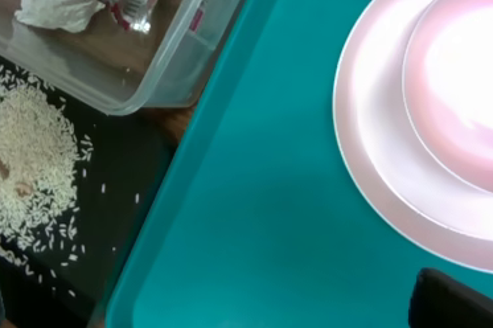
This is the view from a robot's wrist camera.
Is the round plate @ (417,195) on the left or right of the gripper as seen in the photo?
right
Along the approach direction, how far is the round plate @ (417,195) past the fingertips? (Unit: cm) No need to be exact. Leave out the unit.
14
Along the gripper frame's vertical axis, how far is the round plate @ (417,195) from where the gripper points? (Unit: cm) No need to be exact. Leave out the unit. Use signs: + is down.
7
